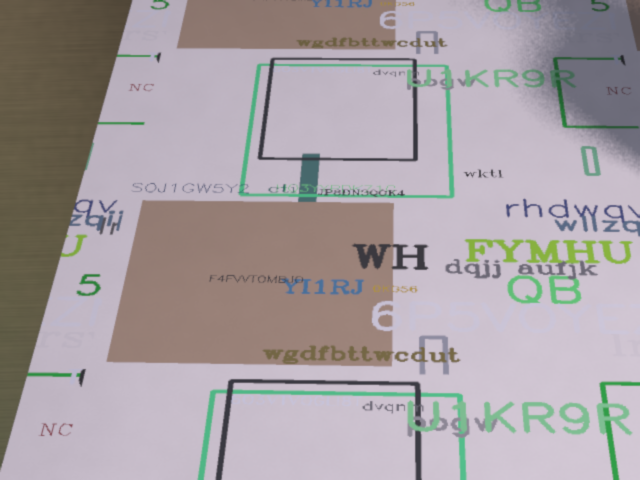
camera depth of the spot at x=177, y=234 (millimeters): 502
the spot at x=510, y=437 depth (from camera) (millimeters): 427
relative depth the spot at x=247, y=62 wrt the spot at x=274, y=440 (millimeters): 157
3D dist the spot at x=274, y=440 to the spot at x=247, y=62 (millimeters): 202
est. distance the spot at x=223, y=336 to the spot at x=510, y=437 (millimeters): 94
